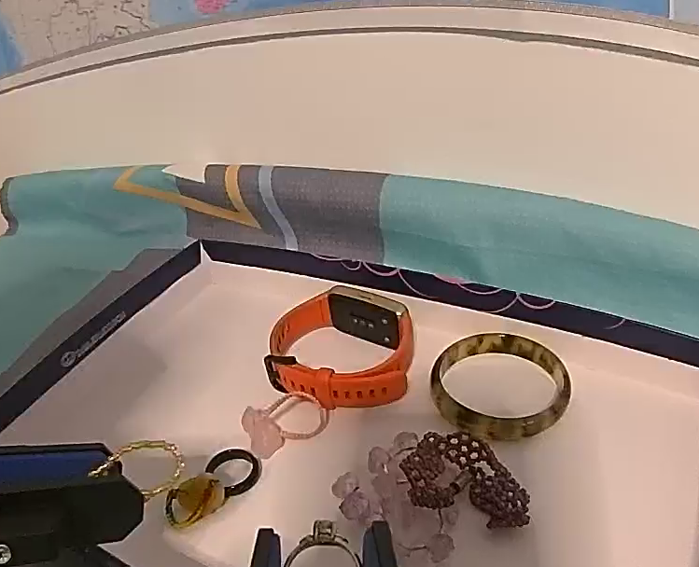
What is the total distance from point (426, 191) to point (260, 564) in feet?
0.904

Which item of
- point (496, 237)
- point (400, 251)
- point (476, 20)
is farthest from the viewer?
point (400, 251)

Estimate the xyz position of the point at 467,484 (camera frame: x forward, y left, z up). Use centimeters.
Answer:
(19.0, -4.2, -7.0)

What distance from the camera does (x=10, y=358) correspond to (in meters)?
0.310

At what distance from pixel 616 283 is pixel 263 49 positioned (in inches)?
10.34

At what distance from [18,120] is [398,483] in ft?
1.786

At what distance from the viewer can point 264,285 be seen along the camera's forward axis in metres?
0.326

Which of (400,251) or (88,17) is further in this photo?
(88,17)

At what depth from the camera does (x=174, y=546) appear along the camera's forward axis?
187 millimetres

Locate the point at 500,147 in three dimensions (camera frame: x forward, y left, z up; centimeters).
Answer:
(32.2, -8.8, 8.2)

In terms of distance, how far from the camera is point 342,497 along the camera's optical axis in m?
0.199

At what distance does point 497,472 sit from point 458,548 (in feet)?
0.099

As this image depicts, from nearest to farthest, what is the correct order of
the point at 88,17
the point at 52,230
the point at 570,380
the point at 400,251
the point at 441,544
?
1. the point at 441,544
2. the point at 570,380
3. the point at 400,251
4. the point at 88,17
5. the point at 52,230

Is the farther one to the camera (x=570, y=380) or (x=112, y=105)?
(x=112, y=105)

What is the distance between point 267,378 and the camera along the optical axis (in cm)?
26.4

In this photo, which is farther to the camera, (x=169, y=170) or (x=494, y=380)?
(x=169, y=170)

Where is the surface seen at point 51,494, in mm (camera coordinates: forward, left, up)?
(112, 69, -46)

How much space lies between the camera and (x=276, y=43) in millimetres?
354

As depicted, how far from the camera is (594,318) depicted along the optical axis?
0.240 m

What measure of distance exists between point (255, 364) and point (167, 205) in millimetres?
221

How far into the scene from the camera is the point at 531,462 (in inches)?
8.12

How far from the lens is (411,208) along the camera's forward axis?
13.57 inches

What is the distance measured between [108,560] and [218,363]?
0.129 meters
